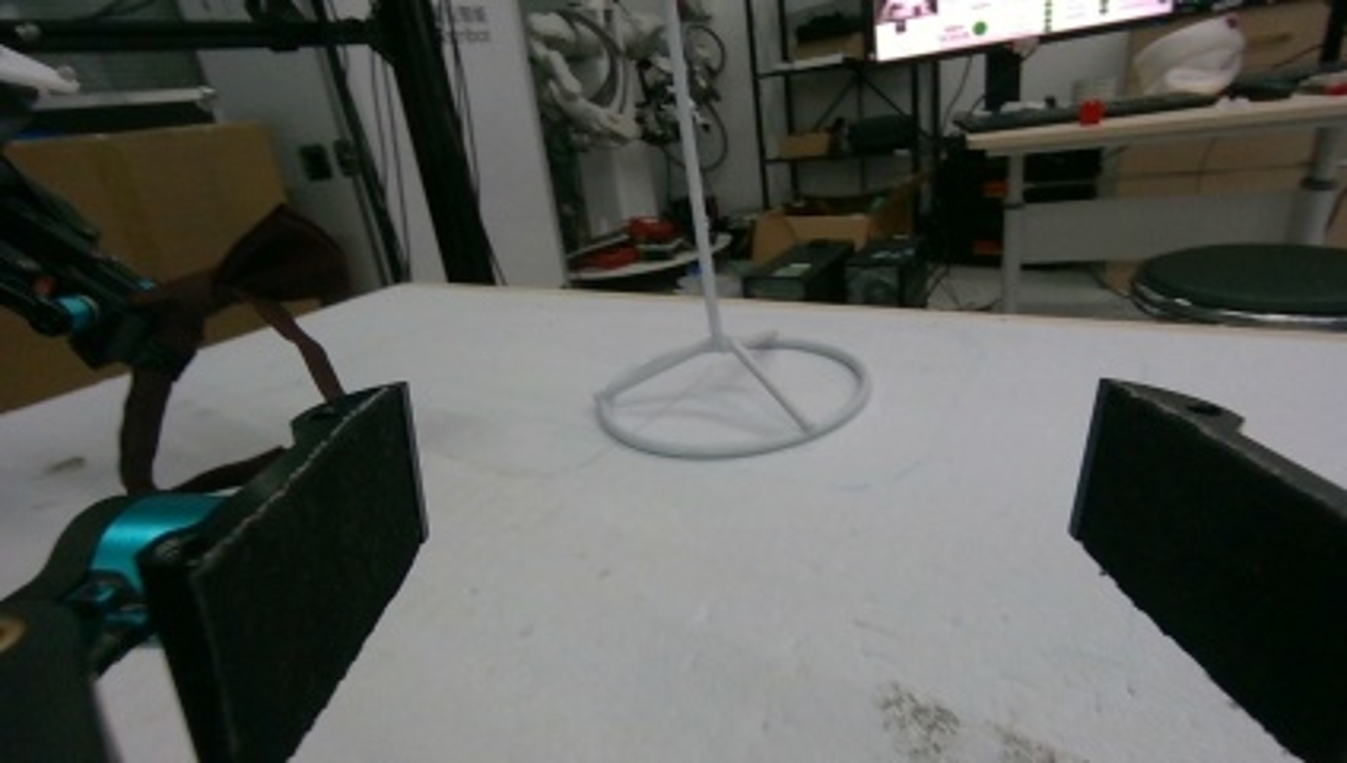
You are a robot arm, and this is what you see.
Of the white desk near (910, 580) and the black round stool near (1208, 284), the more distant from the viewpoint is the black round stool.
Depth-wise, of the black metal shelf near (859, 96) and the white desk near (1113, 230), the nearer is the white desk.
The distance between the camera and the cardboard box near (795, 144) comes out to 3.28 m.
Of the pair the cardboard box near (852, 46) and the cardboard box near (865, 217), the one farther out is the cardboard box near (852, 46).
